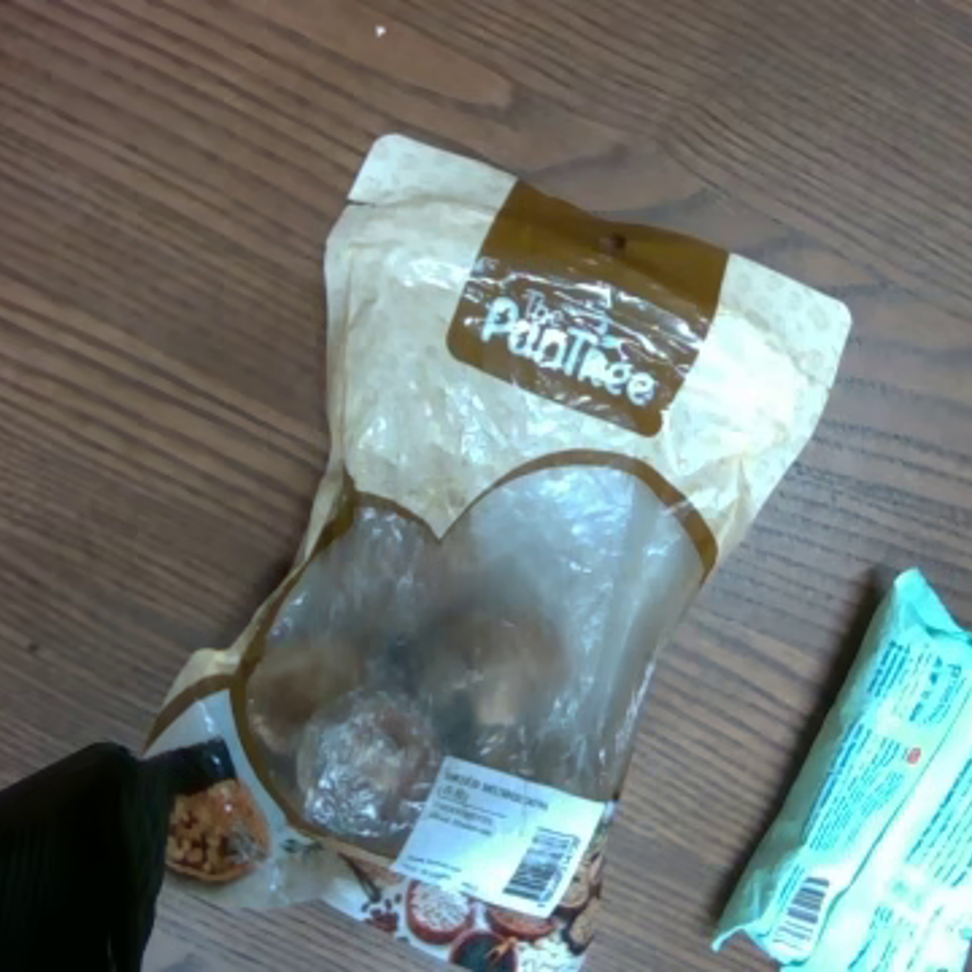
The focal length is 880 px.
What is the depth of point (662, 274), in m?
0.257
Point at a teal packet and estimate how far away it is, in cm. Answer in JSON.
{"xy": [868, 895], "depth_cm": 26.3}
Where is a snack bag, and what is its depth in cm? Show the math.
Position in the image: (584, 365)
Endpoints: (363, 920), (611, 225)
Apparent size = √((611 − 363)² + (920 − 225)²) = 738 px
True size ≈ 20.8 cm
Depth = focal length × true size ÷ apparent size = 880 × 20.8 ÷ 738 = 24.8 cm
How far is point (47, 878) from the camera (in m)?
0.079
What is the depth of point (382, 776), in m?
0.226
